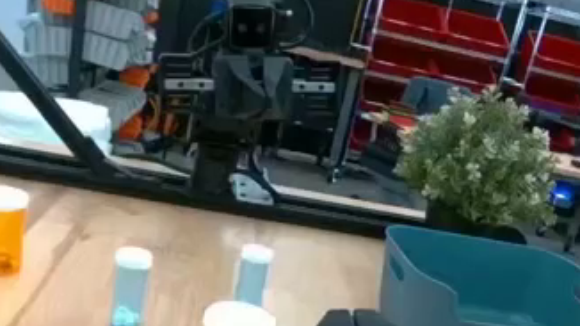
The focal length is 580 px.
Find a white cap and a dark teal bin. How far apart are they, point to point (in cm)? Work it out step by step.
White cap: at (241, 325), depth ≈ 35.4 cm
Dark teal bin: at (500, 307), depth ≈ 60.9 cm
Difference in the image plane ≈ 25.4 cm
Depth difference = 60.9 - 35.4 = 25.5 cm
Total distance = sqrt(difference in the image plane^2 + depth difference^2) = sqrt(25.4^2 + 25.5^2) = 36.0 cm
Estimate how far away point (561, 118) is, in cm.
418.9
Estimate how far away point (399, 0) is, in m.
4.222
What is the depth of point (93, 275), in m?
0.516
